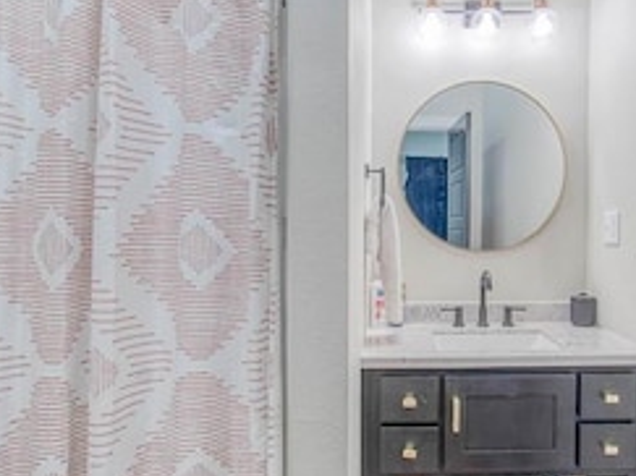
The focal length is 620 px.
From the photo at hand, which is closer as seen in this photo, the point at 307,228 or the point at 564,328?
the point at 307,228

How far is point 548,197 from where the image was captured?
98.9 inches

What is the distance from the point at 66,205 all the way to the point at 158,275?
25 centimetres

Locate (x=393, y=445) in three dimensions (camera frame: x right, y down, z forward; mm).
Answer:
(260, 660, 1939)

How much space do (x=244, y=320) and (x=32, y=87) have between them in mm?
675

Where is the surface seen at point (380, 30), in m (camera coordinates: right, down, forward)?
(0.29, -0.86, 2.59)

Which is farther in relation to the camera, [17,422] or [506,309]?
[506,309]

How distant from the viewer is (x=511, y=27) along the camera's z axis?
8.29 feet

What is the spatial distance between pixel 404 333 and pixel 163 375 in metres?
1.09

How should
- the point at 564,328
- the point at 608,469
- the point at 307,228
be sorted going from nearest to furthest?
1. the point at 307,228
2. the point at 608,469
3. the point at 564,328

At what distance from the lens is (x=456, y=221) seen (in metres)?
2.56

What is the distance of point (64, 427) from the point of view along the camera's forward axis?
1.46m

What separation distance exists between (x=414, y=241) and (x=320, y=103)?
1.34 meters

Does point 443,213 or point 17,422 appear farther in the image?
point 443,213

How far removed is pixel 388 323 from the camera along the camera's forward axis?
236 cm

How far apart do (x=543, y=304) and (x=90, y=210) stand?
180cm

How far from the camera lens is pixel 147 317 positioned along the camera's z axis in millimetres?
1475

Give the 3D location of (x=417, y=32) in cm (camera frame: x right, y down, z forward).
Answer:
(44, -85, 258)

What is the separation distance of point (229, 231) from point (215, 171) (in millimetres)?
139

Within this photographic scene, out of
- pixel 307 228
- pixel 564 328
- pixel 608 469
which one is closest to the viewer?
pixel 307 228

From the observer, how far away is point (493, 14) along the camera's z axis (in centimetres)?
248

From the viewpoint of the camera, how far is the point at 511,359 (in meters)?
1.88

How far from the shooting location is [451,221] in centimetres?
256
